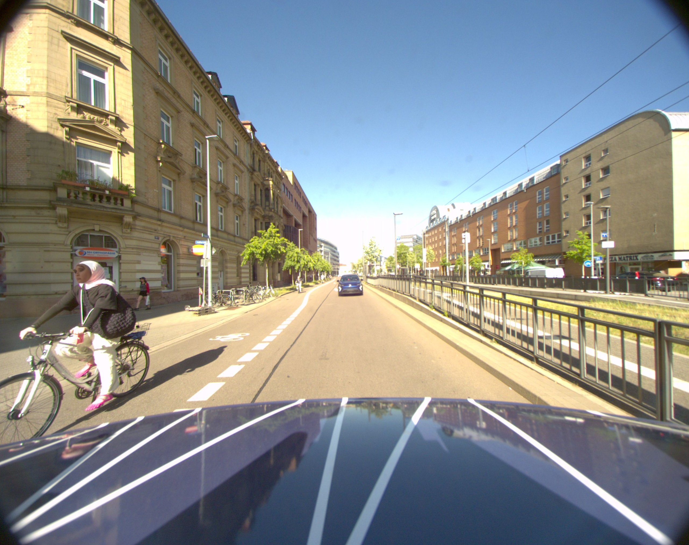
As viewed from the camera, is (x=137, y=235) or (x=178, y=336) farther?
(x=137, y=235)

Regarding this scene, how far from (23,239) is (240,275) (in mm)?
14185

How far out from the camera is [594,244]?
87.6ft

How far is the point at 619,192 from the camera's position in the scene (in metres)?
30.2

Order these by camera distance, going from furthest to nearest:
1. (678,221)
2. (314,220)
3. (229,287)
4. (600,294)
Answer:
1. (314,220)
2. (678,221)
3. (229,287)
4. (600,294)

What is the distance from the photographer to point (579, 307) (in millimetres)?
10685

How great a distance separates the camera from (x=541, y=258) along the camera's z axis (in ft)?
141

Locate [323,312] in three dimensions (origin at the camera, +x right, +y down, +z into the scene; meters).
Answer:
(-0.92, 1.79, 10.83)

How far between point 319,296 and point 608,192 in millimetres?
39736

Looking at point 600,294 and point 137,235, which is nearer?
point 137,235

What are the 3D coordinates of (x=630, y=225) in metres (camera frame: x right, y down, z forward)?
(33.89, -5.49, 28.95)

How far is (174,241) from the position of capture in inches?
577

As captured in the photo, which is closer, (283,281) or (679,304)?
(679,304)

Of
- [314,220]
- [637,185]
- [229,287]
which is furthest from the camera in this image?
[314,220]

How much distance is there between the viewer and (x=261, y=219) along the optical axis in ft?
92.0

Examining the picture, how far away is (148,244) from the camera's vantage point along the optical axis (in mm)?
12791

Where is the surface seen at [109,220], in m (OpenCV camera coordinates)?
(-10.80, -2.36, 11.27)

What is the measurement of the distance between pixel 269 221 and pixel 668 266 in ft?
148

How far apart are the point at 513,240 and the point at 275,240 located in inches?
1995

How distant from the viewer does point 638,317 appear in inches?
334

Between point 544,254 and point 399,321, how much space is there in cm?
4912

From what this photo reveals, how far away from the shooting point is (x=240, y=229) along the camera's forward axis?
23747 mm

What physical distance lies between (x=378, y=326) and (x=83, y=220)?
43.8 feet
